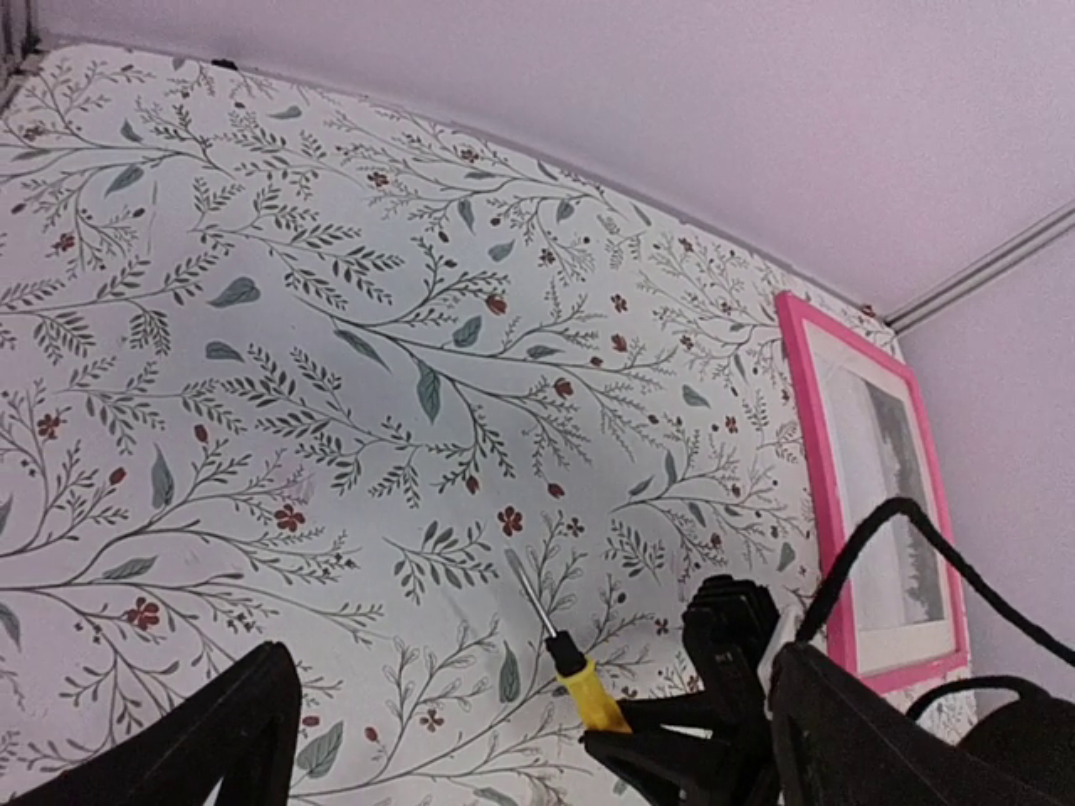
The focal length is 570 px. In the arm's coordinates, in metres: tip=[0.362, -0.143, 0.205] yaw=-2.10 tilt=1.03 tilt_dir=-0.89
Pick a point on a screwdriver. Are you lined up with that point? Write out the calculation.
Screwdriver: at (576, 672)
Where the gripper would land if lowered straight down: (327, 664)
Offset right in the picture ≈ 0.107 m
Offset up in the picture ≈ 0.002 m
Picture right, in the arm's axes = (cos(yaw), sin(yaw)) = (cos(-2.10), sin(-2.10)) = (-0.505, -0.863)
Picture up, in the arm's axes = (-sin(yaw), cos(yaw)) = (0.863, -0.505)
Move = offset right × picture right + offset up × picture up = 0.107 × (-0.505, -0.863) + 0.002 × (0.863, -0.505) = (-0.052, -0.093) m
New position = tip + move = (0.362, -0.143) + (-0.052, -0.093) = (0.310, -0.236) m
Distance to move = √((-0.052)² + (-0.093)²) = 0.107 m
Lined up (within 0.02 m)? 0.107 ≥ 0.02, so no
